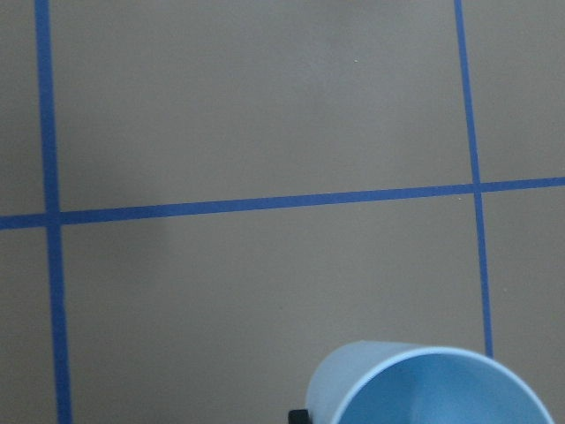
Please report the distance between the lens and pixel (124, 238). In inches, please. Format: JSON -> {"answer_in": 12.8}
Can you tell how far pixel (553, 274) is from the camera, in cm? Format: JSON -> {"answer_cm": 46.5}
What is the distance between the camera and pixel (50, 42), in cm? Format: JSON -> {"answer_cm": 31.1}
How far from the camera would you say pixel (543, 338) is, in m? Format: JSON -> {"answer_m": 0.459}
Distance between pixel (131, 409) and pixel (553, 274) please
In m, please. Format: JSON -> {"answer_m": 0.458}
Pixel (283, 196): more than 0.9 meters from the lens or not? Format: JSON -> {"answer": false}
